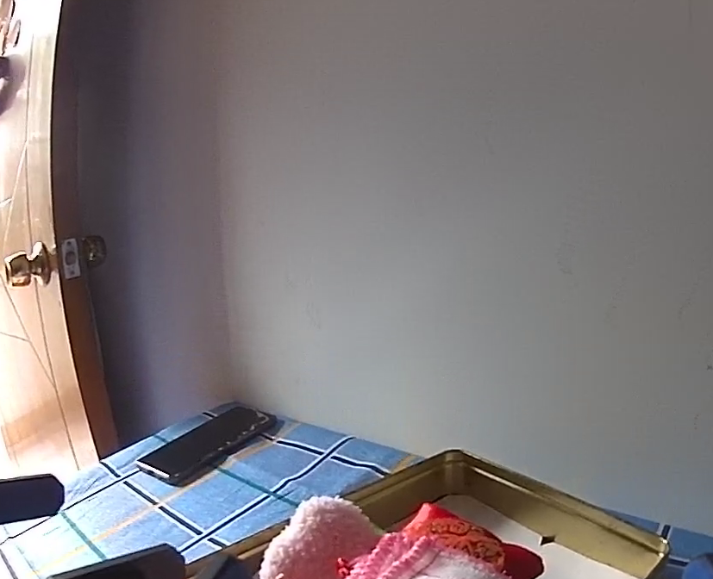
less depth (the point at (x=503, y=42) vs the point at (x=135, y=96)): the point at (x=503, y=42)
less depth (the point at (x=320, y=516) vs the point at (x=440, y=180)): the point at (x=320, y=516)
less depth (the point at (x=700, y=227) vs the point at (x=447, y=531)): the point at (x=447, y=531)
